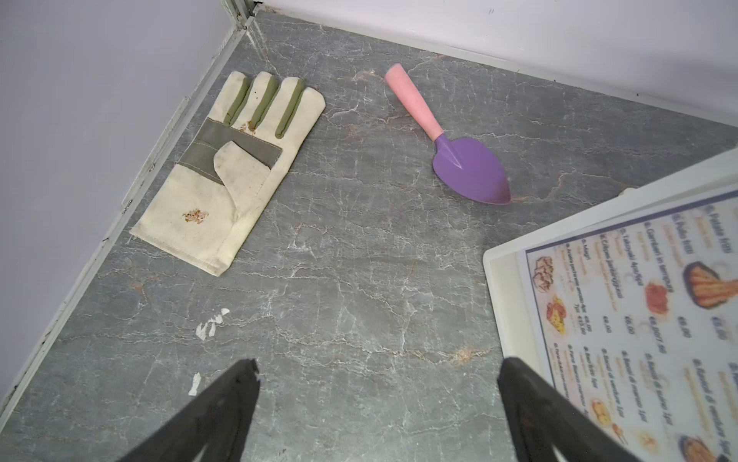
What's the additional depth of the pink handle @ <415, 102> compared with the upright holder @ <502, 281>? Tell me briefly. by 7.6 centimetres
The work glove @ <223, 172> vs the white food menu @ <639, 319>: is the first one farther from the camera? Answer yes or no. Yes.
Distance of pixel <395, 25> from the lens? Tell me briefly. Roughly 40.5 centimetres from the viewpoint.
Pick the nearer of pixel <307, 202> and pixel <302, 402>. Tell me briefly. Pixel <302, 402> sits closer.
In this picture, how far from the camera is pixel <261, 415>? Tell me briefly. It's about 25.2 centimetres away.
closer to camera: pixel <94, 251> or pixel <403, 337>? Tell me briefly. Pixel <403, 337>, by the look of it.
